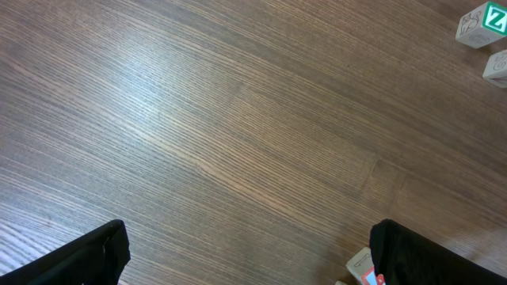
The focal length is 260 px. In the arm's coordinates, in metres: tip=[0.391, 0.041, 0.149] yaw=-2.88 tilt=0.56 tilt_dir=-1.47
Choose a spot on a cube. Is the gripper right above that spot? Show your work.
Cube: pixel (483, 24)
Spot straight below the gripper: (236, 192)
Gap right in the picture ≈ 0.249 m
Gap up in the picture ≈ 0.173 m
Picture right, in the arm's axes = (cos(yaw), sin(yaw)) = (cos(-2.88), sin(-2.88)) = (-0.966, -0.259)
Picture up, in the arm's axes = (-sin(yaw), cos(yaw)) = (0.259, -0.966)
Move = gap right * picture right + gap up * picture up = 0.249 * (-0.966, -0.259) + 0.173 * (0.259, -0.966) = (-0.196, -0.232) m
Goal = tip + move = (0.391, 0.041) + (-0.196, -0.232) = (0.195, -0.191) m
Distance to move = sqrt((-0.196)^2 + (-0.232)^2) = 0.304 m
Lined up (within 0.02 m)? 0.304 >= 0.02, so no
